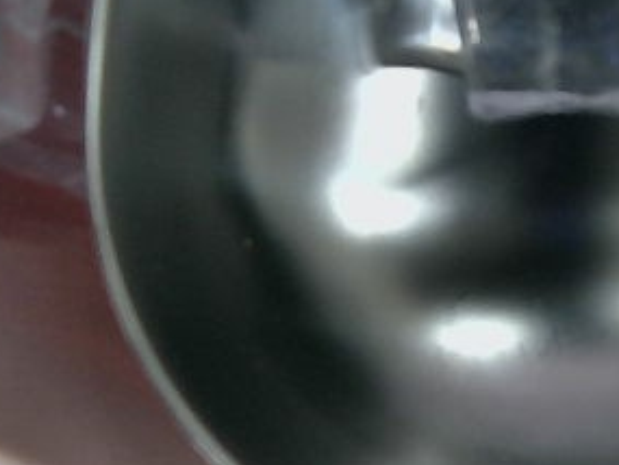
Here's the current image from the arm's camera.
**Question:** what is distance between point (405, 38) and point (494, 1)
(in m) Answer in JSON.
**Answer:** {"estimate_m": 0.012}

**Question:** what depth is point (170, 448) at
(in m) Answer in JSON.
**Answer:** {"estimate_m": 0.130}

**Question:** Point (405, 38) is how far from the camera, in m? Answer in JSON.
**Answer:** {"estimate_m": 0.121}

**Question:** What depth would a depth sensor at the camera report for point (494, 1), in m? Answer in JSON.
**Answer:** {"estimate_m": 0.119}

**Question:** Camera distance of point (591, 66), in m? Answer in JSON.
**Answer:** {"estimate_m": 0.117}

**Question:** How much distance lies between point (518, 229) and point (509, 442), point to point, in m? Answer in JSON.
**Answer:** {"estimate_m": 0.025}

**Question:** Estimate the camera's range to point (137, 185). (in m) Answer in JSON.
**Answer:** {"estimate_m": 0.113}

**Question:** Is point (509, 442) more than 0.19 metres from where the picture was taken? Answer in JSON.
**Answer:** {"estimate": false}

